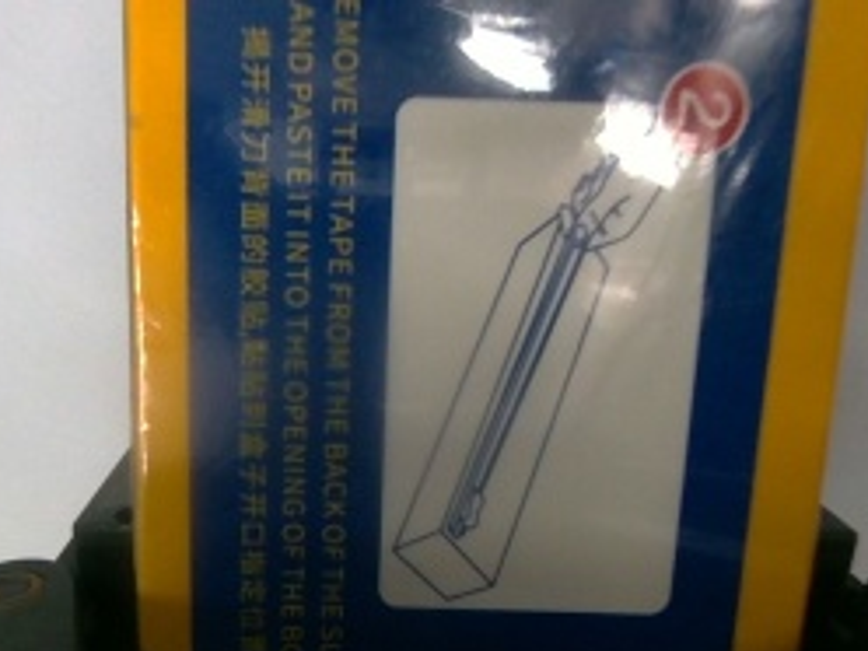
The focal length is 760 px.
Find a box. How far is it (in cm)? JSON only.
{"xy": [495, 204], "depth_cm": 6.4}
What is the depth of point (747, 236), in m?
0.064
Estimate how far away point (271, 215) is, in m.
0.065
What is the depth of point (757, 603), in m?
0.069
